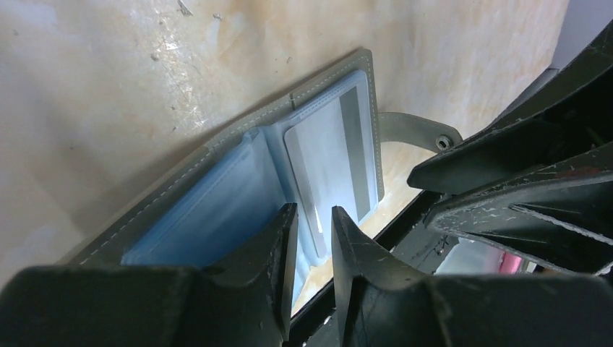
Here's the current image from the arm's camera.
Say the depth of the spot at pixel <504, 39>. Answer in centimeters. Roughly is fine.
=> 31
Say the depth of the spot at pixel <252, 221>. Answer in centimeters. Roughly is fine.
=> 13
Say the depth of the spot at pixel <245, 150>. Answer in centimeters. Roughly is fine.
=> 12
